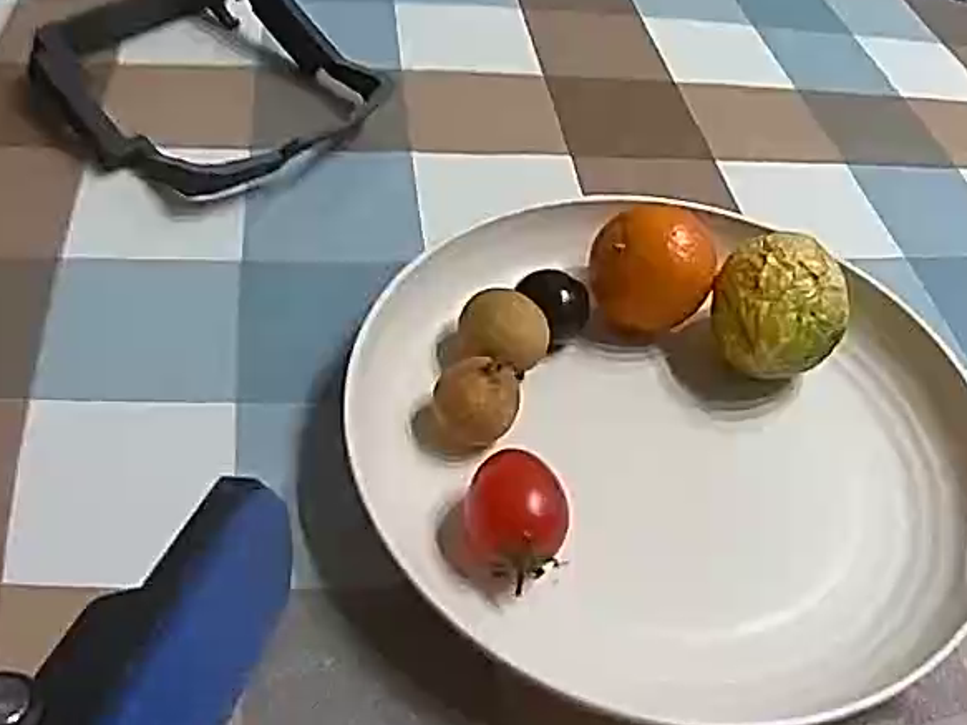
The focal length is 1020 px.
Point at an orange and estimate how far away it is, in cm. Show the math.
Pixel: (652, 257)
Edge pixels: (629, 333), (671, 207)
Apparent size = sqrt((671 - 629)^2 + (333 - 207)^2) = 133 px
Real size: about 4.3 cm
Depth = focal length * real size / apparent size = 1020 * 4.3 / 133 = 33.0 cm
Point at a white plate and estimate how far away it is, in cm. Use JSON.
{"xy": [762, 564], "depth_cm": 28.0}
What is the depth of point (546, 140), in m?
0.433
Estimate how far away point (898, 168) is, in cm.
47.4
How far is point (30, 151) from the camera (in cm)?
35.3
